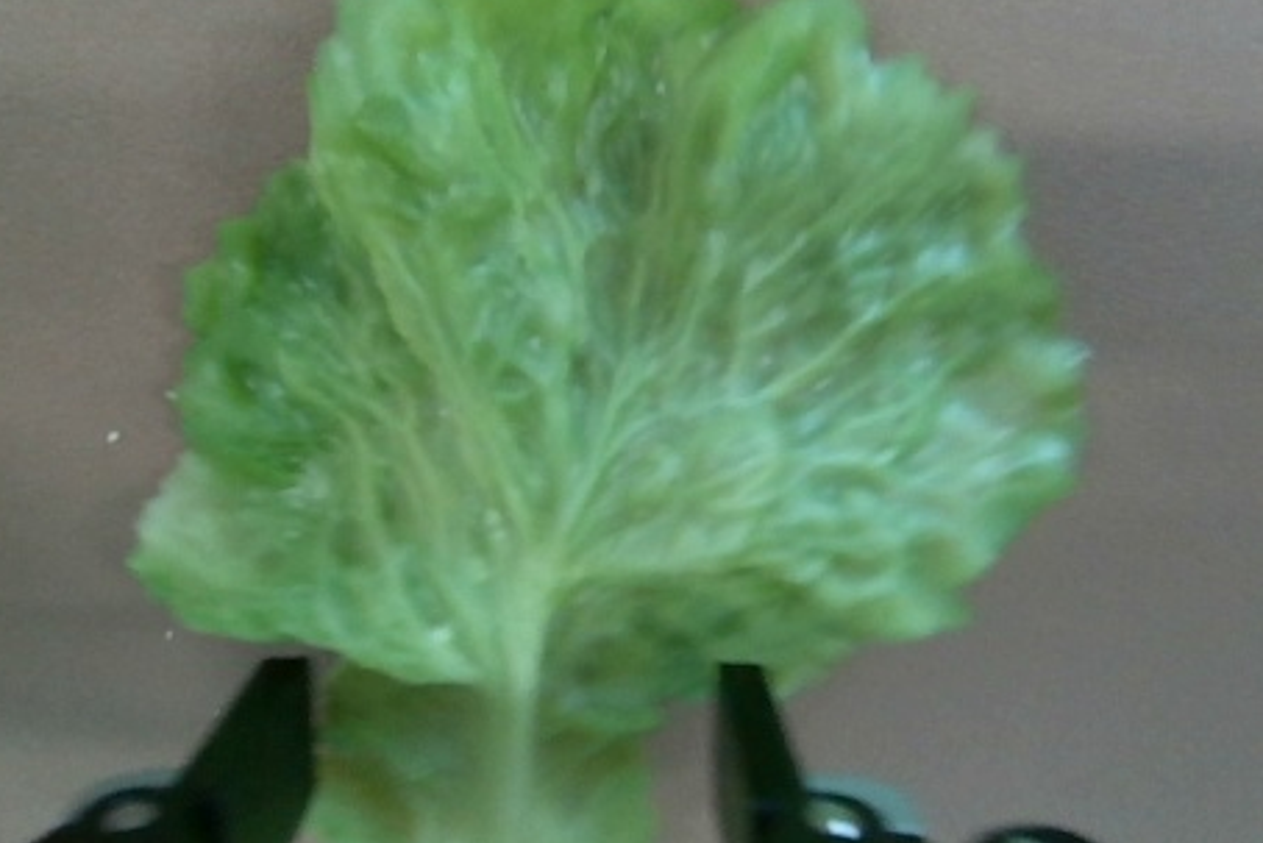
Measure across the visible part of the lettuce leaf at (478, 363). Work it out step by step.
Actual size ≈ 9.2 cm
Edges: (290, 169), (791, 686)
Apparent size = √((791 − 290)² + (686 − 169)²) = 720 px
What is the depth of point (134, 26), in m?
0.134
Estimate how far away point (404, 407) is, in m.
0.126
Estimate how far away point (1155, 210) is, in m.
0.146
